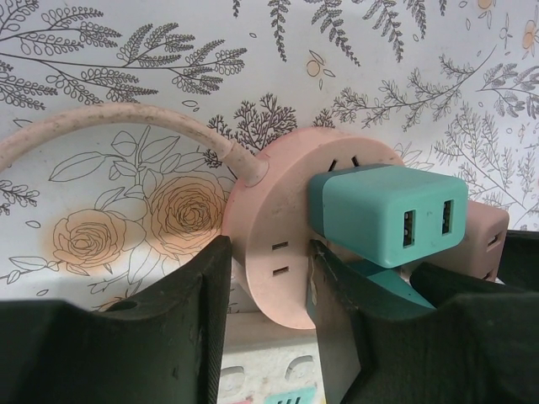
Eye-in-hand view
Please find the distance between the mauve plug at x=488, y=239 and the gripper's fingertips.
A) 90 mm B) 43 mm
A
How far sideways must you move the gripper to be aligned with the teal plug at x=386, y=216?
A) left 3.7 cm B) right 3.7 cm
B
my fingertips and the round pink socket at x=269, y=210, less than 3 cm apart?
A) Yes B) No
A
